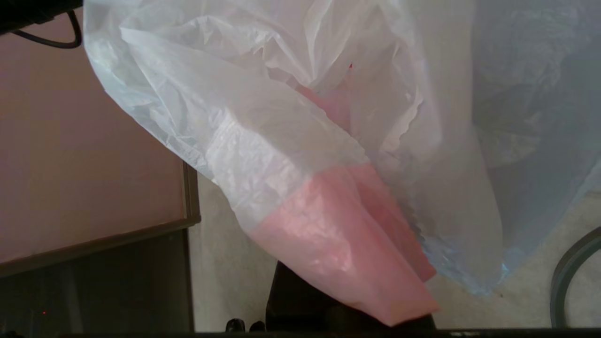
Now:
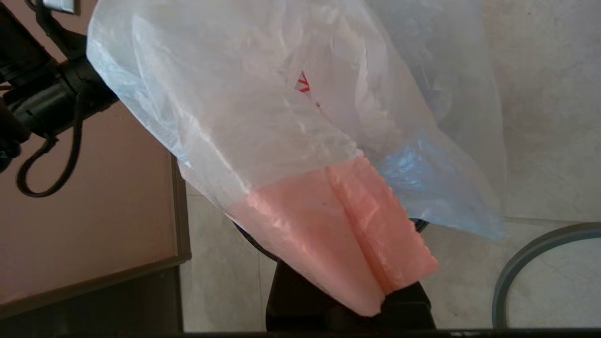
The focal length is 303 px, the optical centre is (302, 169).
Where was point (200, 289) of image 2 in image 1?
[210, 254]
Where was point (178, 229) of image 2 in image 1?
[186, 191]
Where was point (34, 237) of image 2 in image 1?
[34, 194]
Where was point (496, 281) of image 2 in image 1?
[558, 263]
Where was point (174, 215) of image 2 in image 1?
[183, 176]
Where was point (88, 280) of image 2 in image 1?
[93, 240]
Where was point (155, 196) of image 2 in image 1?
[162, 156]
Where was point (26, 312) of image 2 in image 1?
[31, 271]
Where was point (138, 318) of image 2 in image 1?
[146, 280]
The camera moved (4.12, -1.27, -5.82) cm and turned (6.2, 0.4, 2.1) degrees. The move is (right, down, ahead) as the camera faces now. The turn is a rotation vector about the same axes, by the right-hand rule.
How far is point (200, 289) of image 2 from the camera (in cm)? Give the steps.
In image 1: (210, 254)
Lens distortion: small
Corrected for the turn = (210, 254) rotated by (-6.2, -0.4, -2.1) degrees = (208, 294)
Shift in x = 208 - 200 = 8 px, too small to triangulate
Estimated depth ≈ 83.2 cm
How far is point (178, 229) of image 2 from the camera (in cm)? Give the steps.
In image 1: (186, 191)
Lens distortion: small
Corrected for the turn = (186, 191) rotated by (-6.2, -0.4, -2.1) degrees = (183, 229)
Shift in x = 183 - 178 = 5 px, too small to triangulate
Estimated depth ≈ 86.0 cm
